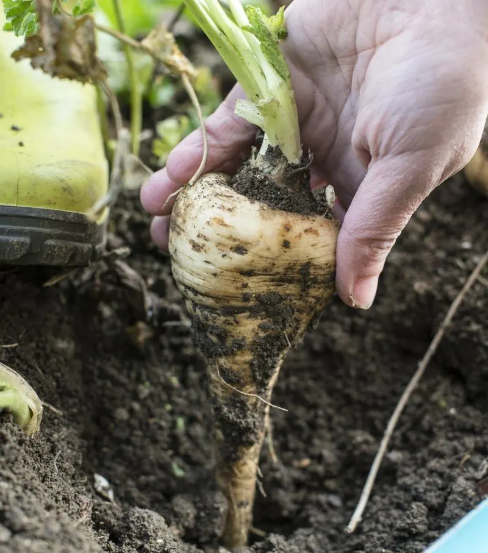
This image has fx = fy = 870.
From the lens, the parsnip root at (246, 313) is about 44.0 centimetres away.
